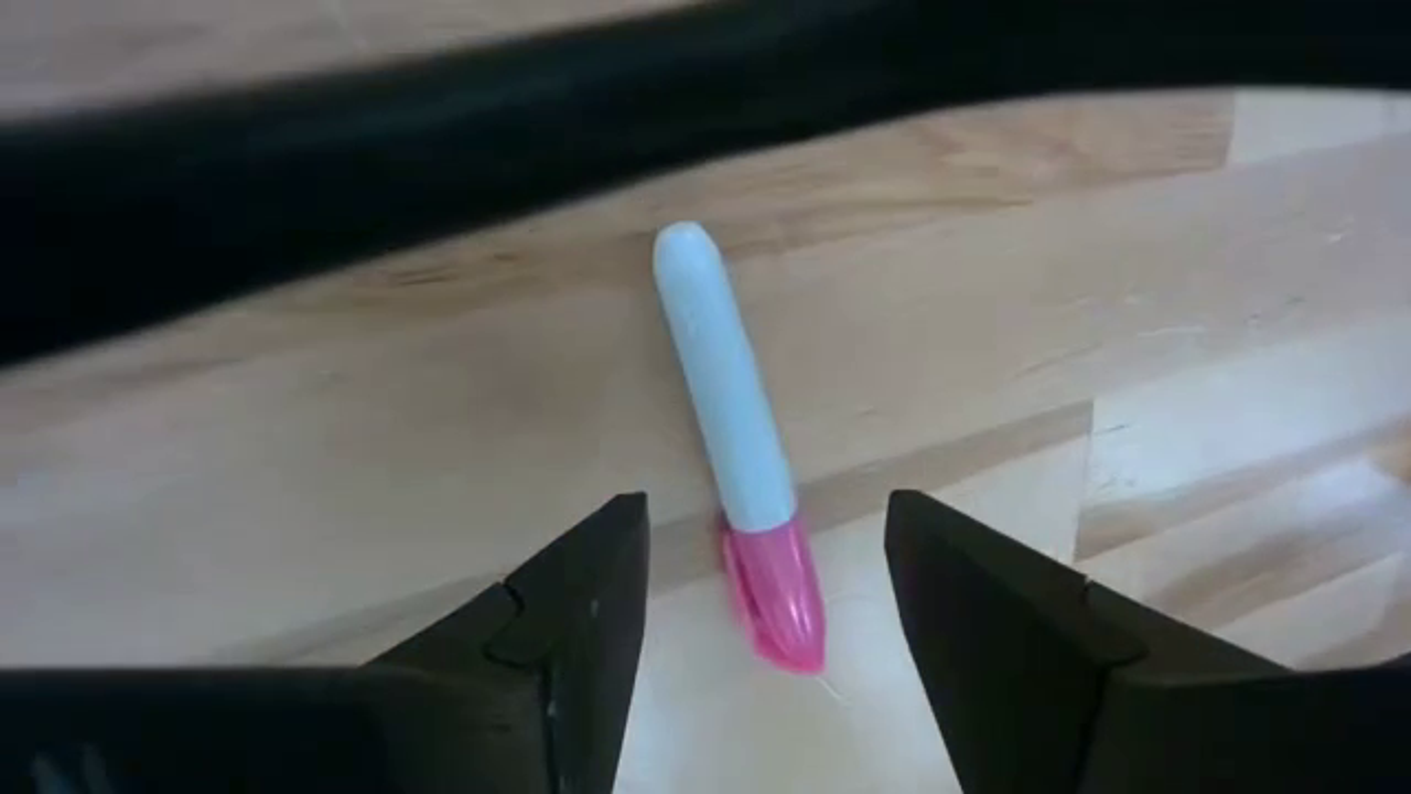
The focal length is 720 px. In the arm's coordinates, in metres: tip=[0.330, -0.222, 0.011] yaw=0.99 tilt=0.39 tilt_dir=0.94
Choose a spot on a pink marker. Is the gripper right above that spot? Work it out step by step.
Pink marker: at (739, 442)
Spot straight below the gripper: (744, 494)
Offset right in the image ≈ -0.001 m
Offset up in the image ≈ 0.010 m
Image right, in the arm's axes = (cos(yaw), sin(yaw)) = (cos(0.99), sin(0.99)) = (0.549, 0.836)
Image up, in the arm's axes = (-sin(yaw), cos(yaw)) = (-0.836, 0.549)
Move = offset right · image right + offset up · image up = -0.001 · (0.549, 0.836) + 0.010 · (-0.836, 0.549) = (-0.009, 0.005) m
Goal = tip + move = (0.330, -0.222) + (-0.009, 0.005) = (0.321, -0.217) m
Distance to move = √((-0.009)² + 0.005²) = 0.010 m
Lined up (within 0.02 m)? 0.010 < 0.02, so yes
